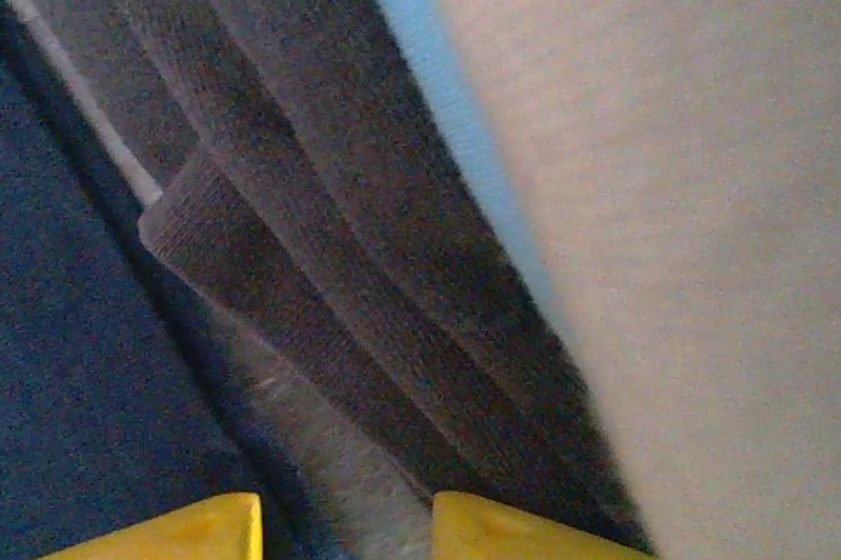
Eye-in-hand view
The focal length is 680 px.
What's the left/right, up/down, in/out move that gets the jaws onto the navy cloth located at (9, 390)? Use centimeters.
5.2 centimeters to the left, 1.0 centimeters up and 1.6 centimeters forward.
